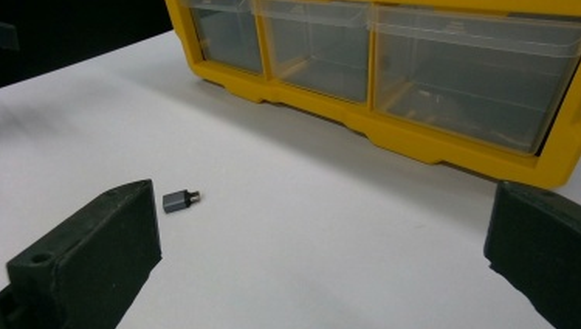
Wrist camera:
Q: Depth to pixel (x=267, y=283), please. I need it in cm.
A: around 18.6 cm
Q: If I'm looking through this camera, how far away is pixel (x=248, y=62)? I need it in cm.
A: around 35.9 cm
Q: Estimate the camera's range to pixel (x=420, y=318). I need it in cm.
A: around 16.0 cm
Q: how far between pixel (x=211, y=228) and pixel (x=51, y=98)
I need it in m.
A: around 0.370 m
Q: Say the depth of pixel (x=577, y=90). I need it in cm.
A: around 16.7 cm
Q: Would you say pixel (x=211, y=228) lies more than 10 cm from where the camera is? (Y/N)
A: Y
